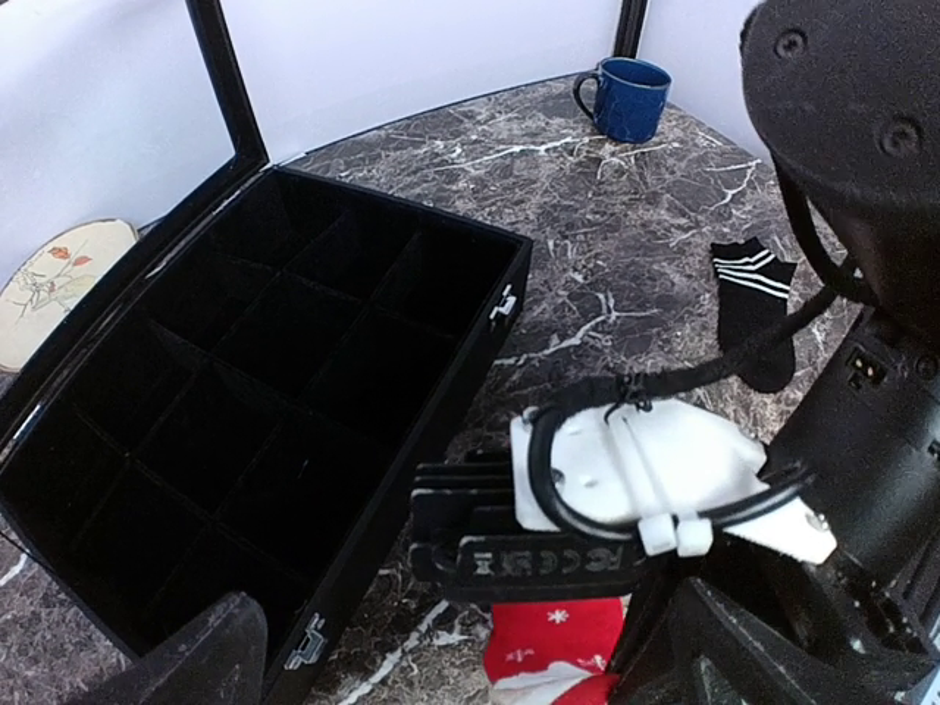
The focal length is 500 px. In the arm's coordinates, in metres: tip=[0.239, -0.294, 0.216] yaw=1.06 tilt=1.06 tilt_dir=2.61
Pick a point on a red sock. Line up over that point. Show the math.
Red sock: at (566, 644)
Spot straight below the gripper: (452, 658)
Error right in the image ≈ 0.062 m
Error up in the image ≈ 0.005 m
Image right, in the arm's axes = (cos(yaw), sin(yaw)) = (cos(1.06), sin(1.06)) = (0.489, 0.872)
Image up, in the arm's axes = (-sin(yaw), cos(yaw)) = (-0.872, 0.489)
Move = error right * image right + error up * image up = 0.062 * (0.489, 0.872) + 0.005 * (-0.872, 0.489) = (0.026, 0.057) m
Goal = tip + move = (0.239, -0.294) + (0.026, 0.057) = (0.265, -0.237) m
Length of the move = sqrt(0.026^2 + 0.057^2) = 0.063 m
Already lined up (within 0.02 m)? 0.063 >= 0.02, so no
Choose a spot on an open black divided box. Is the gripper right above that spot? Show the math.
Open black divided box: at (250, 382)
Spot straight below the gripper: (452, 658)
Error right in the image ≈ -0.129 m
Error up in the image ≈ 0.153 m
Image right, in the arm's axes = (cos(yaw), sin(yaw)) = (cos(1.06), sin(1.06)) = (0.489, 0.872)
Image up, in the arm's axes = (-sin(yaw), cos(yaw)) = (-0.872, 0.489)
Move = error right * image right + error up * image up = -0.129 * (0.489, 0.872) + 0.153 * (-0.872, 0.489) = (-0.196, -0.038) m
Goal = tip + move = (0.239, -0.294) + (-0.196, -0.038) = (0.043, -0.332) m
Length of the move = sqrt((-0.196)^2 + (-0.038)^2) = 0.200 m
Lined up (within 0.02 m)? 0.200 >= 0.02, so no
